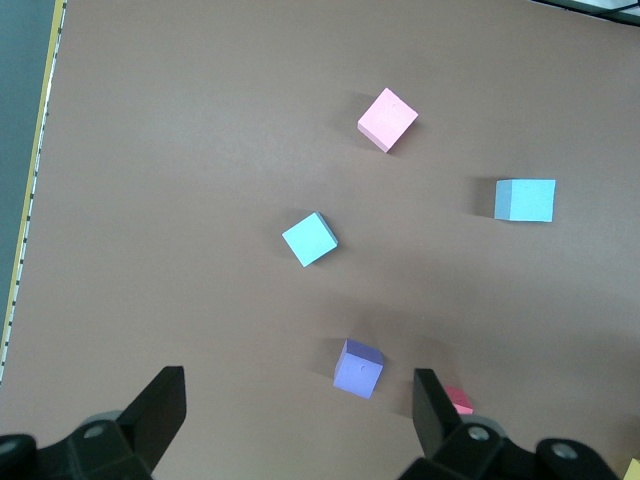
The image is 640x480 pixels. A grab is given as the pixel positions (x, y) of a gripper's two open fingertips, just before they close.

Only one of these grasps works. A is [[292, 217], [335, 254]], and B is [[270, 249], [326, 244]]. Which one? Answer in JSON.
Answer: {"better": "A", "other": "finger_hits_object"}

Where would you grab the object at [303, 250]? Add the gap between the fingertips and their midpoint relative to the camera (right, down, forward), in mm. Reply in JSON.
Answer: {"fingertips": [[290, 251], [333, 223]], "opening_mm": 81, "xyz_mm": [-18, -10, 608]}

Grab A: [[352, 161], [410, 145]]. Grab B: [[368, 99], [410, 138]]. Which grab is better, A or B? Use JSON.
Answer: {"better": "B", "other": "slips"}

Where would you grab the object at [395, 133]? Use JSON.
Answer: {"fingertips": [[365, 105], [406, 140]]}

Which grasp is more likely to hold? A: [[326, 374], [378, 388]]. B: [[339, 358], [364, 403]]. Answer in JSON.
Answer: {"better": "A", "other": "finger_hits_object"}

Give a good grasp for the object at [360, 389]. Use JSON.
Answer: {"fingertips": [[331, 363], [384, 369]]}

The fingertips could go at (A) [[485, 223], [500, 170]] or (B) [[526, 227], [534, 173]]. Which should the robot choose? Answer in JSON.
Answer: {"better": "B", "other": "slips"}

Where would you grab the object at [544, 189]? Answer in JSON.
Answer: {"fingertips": [[519, 175], [519, 224]]}

